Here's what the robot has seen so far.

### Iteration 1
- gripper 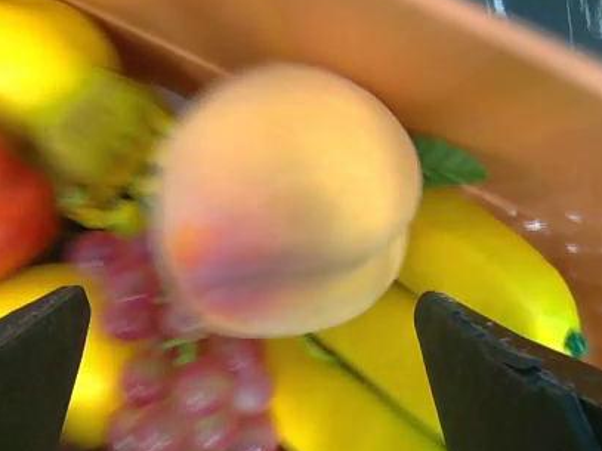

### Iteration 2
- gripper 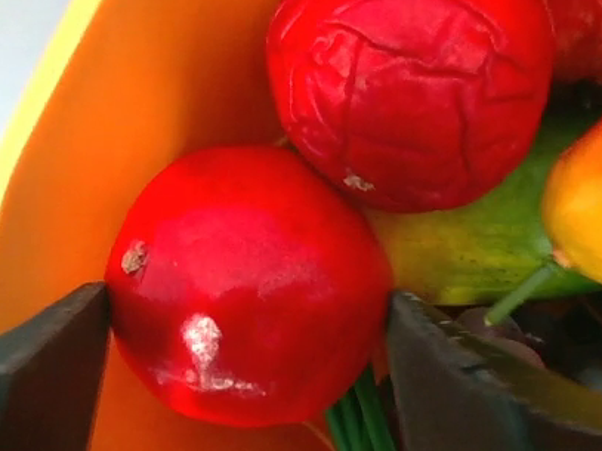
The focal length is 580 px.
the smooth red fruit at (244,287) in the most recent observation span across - 6.8cm
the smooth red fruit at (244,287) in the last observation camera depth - 12.0cm
